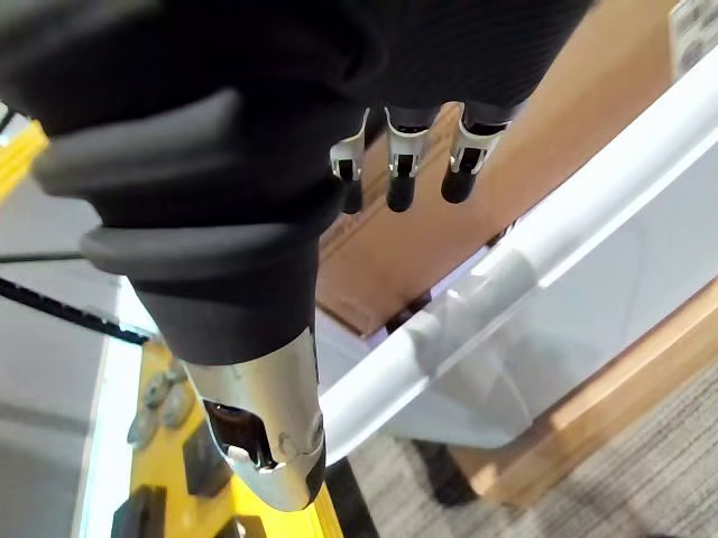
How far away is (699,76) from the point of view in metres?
0.150

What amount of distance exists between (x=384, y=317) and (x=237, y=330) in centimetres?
18.8

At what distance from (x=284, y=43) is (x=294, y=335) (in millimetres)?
46

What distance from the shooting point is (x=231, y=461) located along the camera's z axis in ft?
0.242

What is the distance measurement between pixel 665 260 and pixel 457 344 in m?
0.215

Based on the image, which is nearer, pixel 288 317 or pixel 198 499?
pixel 288 317

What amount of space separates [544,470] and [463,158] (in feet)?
1.606

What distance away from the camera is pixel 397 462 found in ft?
2.250

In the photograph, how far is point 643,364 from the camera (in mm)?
386

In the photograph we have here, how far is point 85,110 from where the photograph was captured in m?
0.043

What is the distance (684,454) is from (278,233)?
25.52 inches

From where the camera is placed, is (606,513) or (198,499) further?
(198,499)

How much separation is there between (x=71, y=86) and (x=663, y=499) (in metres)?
0.672

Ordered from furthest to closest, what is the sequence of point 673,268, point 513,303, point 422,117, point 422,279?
point 673,268
point 422,279
point 513,303
point 422,117

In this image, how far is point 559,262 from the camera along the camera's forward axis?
167mm

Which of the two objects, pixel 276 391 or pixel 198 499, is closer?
pixel 276 391

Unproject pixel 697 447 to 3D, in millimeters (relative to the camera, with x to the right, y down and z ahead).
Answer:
(460, 222, 437)

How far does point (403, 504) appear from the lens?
0.641 meters

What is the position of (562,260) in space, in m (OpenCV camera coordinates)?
(0.105, -0.010, 0.167)

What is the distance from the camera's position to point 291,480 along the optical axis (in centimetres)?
7.6

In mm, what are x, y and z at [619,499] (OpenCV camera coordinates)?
(373, 304, 462)

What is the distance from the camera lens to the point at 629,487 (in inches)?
18.21

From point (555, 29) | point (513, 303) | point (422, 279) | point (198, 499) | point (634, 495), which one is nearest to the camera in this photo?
point (555, 29)
